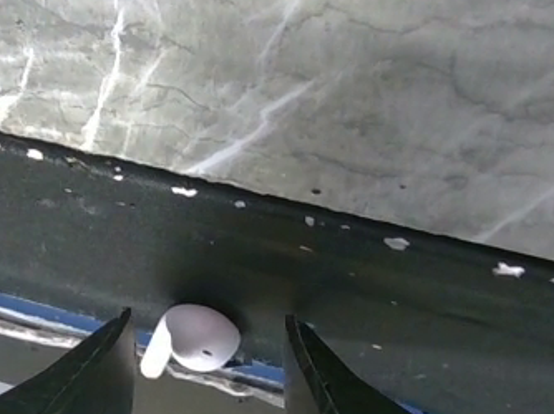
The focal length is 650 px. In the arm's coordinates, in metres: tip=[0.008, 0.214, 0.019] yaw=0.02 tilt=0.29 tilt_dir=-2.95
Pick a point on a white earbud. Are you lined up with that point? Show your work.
White earbud: pixel (198, 336)
Spot straight below the gripper: (210, 323)
Gap right in the image ≈ -0.003 m
Gap up in the image ≈ -0.004 m
Image right, in the arm's axes = (cos(yaw), sin(yaw)) = (cos(0.02), sin(0.02)) = (1.000, 0.020)
Image up, in the arm's axes = (-sin(yaw), cos(yaw)) = (-0.020, 1.000)
Move = gap right · image right + gap up · image up = -0.003 · (1.000, 0.020) + (-0.004) · (-0.020, 1.000) = (-0.003, -0.004) m
New position = tip + move = (0.008, 0.214) + (-0.003, -0.004) = (0.005, 0.210) m
Length of the move = √((-0.003)² + (-0.004)²) = 0.005 m
Lined up (within 0.02 m)? 0.005 < 0.02, so yes
